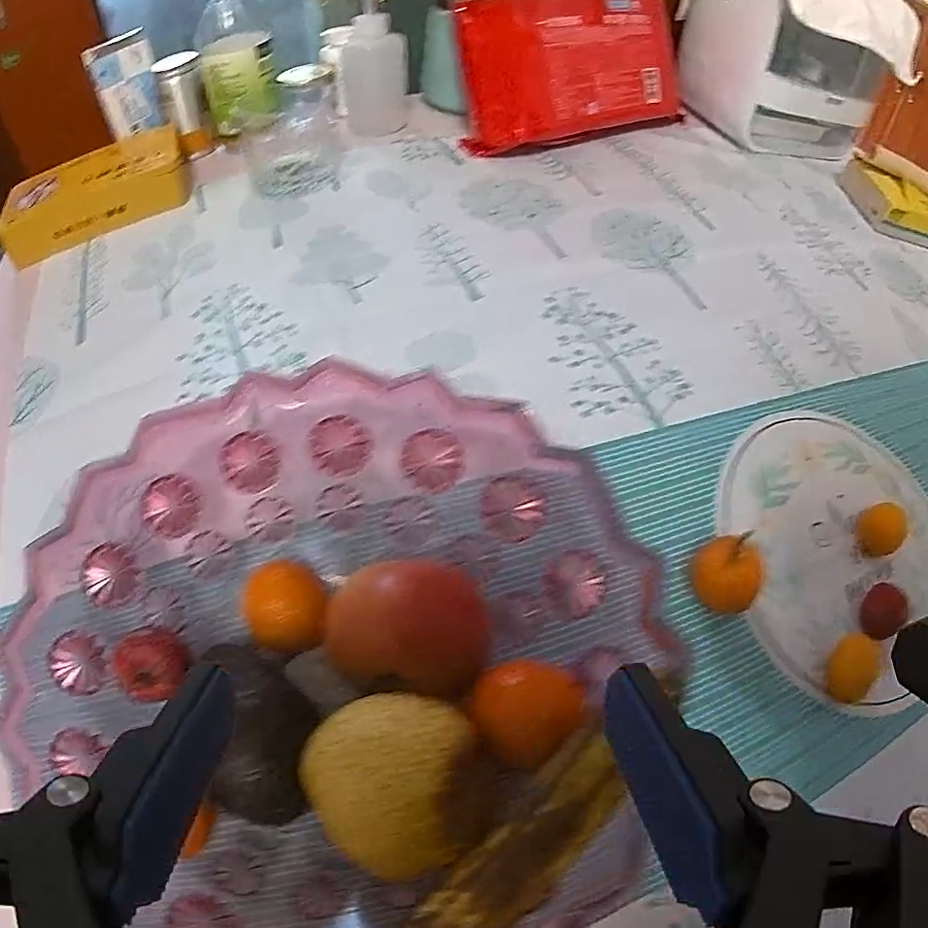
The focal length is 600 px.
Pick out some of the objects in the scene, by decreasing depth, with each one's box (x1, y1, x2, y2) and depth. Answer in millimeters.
1. clear plastic bottle: [340, 13, 408, 136], 441 mm
2. clear glass jar: [242, 64, 343, 197], 417 mm
3. orange tangerine: [239, 559, 329, 653], 246 mm
4. red apple: [112, 627, 189, 702], 223 mm
5. red apple: [325, 560, 490, 698], 214 mm
6. dark avocado: [199, 645, 319, 826], 199 mm
7. orange tangerine: [467, 659, 584, 770], 198 mm
8. orange tangerine: [180, 800, 216, 858], 186 mm

